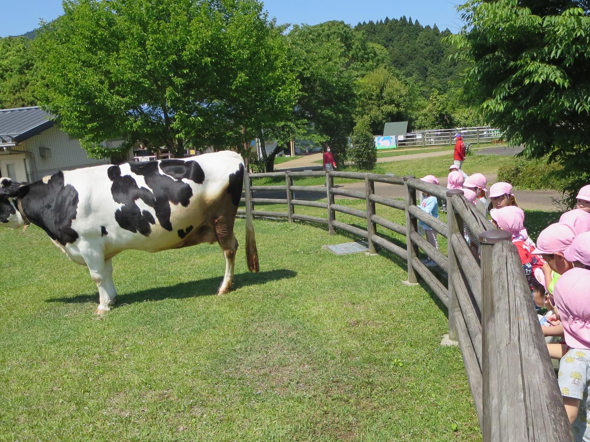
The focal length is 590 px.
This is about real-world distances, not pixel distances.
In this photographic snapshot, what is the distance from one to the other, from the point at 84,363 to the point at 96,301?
2.65m

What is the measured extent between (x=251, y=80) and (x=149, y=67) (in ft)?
11.3

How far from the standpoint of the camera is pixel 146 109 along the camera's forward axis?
67.9 ft

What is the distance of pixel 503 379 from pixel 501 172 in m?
19.3

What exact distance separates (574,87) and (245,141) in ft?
54.3

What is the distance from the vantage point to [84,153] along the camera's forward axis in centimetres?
2611

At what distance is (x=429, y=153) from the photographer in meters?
39.8

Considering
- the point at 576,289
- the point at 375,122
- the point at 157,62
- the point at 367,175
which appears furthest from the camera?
the point at 375,122

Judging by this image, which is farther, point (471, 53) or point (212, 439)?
point (471, 53)

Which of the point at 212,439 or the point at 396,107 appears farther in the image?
the point at 396,107

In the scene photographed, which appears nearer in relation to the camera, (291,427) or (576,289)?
(576,289)

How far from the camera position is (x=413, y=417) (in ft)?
13.6

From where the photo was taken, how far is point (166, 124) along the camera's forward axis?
20.7 m

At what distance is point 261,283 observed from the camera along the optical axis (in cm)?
837

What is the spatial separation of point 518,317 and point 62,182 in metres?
7.26

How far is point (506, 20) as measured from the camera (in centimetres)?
869

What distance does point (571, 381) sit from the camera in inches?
99.3

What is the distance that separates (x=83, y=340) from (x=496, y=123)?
7.36 metres

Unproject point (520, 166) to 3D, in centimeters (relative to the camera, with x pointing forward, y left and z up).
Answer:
(1956, -761, 185)

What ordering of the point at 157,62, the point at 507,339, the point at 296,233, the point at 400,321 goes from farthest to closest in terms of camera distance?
1. the point at 157,62
2. the point at 296,233
3. the point at 400,321
4. the point at 507,339

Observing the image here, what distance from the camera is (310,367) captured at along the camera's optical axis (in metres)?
5.17

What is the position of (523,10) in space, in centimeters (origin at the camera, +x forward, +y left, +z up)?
(859, -337, 310)

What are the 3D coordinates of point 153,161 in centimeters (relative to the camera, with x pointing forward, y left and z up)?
(823, 191, 80)
